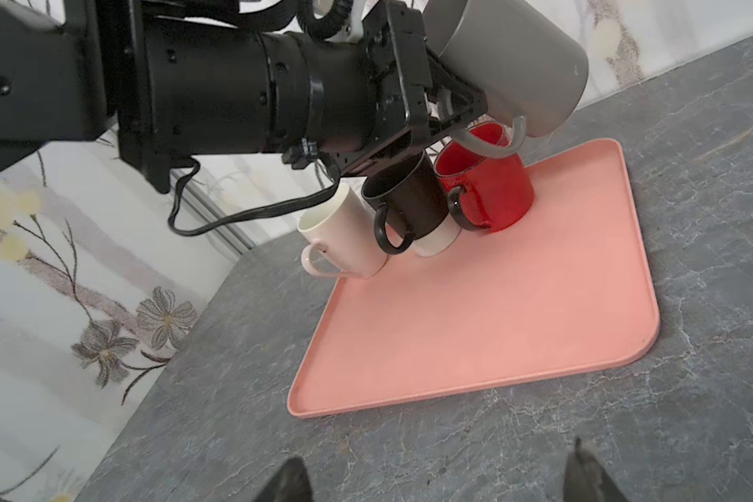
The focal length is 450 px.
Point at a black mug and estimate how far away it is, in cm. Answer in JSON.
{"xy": [408, 198], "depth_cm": 48.3}
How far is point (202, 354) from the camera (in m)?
0.71
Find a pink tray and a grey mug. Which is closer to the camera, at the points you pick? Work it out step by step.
Pink tray: pixel (468, 327), depth ≈ 41.9 cm
Grey mug: pixel (510, 47), depth ≈ 29.4 cm
Compare the depths: 29.4 < 41.9
Answer: grey mug
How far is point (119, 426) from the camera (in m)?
0.72
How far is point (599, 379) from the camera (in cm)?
31.8
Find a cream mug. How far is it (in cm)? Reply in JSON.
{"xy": [339, 239], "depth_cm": 53.1}
